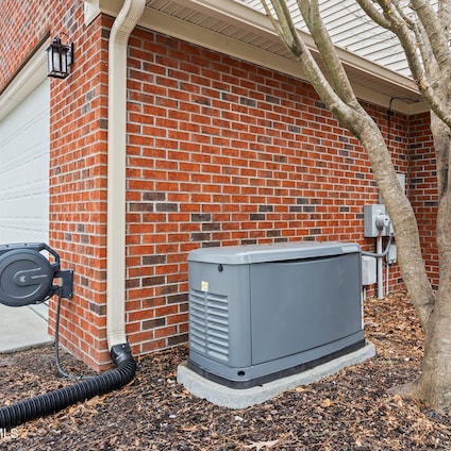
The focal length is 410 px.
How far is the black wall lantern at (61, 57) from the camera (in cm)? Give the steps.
Endpoints: (58, 36), (56, 78)
Physical span ≈ 35.2 cm
Span in the image = sqrt((58 - 56)^2 + (78 - 36)^2) = 42 px
Depth = focal length * physical span / span in the image = 410 * 35.2 / 42 = 343.6 cm
